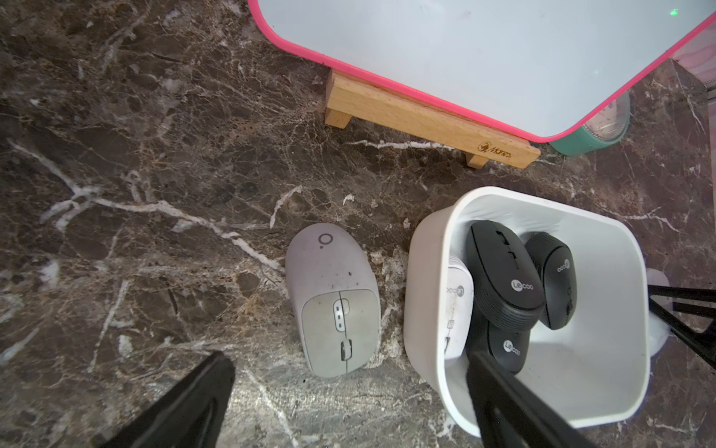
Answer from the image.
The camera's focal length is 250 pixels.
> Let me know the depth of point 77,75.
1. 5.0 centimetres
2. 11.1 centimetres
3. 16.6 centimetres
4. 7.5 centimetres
3
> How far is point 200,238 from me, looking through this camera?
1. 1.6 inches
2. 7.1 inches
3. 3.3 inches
2
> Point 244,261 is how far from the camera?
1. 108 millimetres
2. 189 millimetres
2
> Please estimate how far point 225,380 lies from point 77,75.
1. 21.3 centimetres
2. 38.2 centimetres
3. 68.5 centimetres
1
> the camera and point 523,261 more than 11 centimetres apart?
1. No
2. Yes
2
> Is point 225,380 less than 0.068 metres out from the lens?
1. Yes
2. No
2
